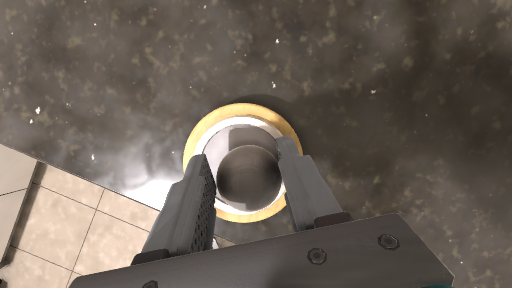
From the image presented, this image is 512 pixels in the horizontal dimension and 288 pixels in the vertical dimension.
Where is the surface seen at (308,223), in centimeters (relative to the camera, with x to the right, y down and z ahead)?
(1.8, 2.8, 7.9)

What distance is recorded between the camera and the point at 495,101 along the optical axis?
8.08 inches

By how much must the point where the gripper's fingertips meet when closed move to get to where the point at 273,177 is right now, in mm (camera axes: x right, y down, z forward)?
(19, 8, -6)

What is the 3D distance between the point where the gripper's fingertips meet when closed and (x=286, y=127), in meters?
0.052

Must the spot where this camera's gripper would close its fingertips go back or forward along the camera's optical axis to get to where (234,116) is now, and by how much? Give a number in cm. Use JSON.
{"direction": "forward", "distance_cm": 2.8}

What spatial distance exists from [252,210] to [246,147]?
42 millimetres

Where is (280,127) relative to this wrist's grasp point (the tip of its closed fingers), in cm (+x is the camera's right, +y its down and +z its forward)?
(2.7, -2.6, 3.1)

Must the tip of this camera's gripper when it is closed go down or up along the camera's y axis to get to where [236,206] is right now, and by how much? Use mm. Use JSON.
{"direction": "down", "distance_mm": 28}

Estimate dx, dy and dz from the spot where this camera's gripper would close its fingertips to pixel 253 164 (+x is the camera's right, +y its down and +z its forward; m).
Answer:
(0.006, 0.000, -0.009)

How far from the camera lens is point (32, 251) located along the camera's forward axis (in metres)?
1.170

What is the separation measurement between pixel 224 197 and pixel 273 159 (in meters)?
0.041

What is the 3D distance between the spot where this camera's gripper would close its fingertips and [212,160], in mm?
42

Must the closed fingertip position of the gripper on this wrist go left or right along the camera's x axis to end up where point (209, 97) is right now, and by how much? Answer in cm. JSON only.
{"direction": "left", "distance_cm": 3.5}

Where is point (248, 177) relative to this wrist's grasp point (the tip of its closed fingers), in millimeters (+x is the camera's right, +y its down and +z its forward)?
(3, 8, -11)

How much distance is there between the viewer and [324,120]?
8.21 inches

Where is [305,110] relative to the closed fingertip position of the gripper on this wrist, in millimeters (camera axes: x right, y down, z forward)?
(52, -43, 55)

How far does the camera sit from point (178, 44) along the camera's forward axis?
0.205 metres

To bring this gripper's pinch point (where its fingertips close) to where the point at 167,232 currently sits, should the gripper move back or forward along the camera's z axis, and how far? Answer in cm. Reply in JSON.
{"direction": "back", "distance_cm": 6.5}

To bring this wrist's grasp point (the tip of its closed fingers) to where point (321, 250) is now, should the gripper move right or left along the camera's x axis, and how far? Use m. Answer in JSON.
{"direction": "right", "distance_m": 0.024}

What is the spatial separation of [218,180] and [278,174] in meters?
0.040
